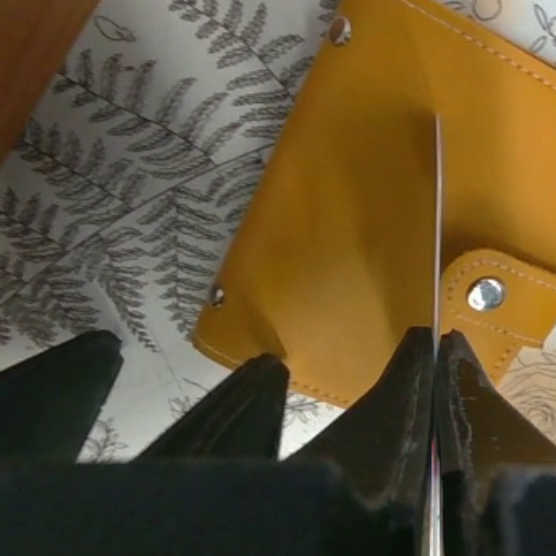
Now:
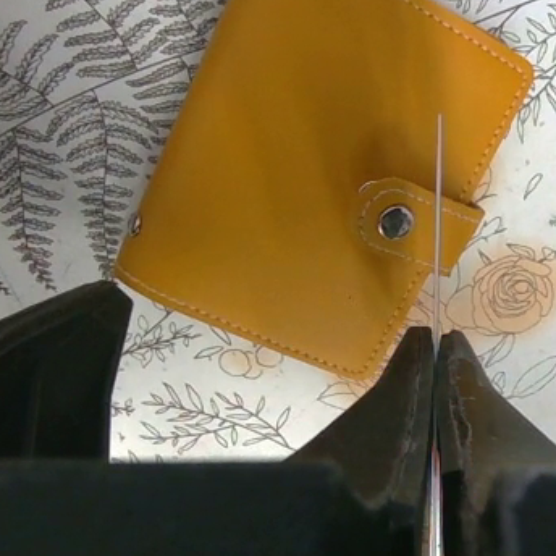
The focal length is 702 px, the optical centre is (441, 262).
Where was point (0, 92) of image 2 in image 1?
[164, 151]
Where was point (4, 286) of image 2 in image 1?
[151, 344]
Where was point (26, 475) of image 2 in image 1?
on the gripper
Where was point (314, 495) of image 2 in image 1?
on the gripper
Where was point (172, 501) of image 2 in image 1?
on the gripper
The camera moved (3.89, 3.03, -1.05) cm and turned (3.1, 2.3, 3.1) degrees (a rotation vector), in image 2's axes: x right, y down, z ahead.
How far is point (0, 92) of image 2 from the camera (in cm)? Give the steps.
Same point in image 1: (164, 151)
Lens distortion: too large to triangulate
Depth by eye ≈ 18.2 cm
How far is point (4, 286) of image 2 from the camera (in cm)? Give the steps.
Same point in image 1: (151, 344)
Lens distortion: too large to triangulate
Depth by eye ≈ 19.7 cm
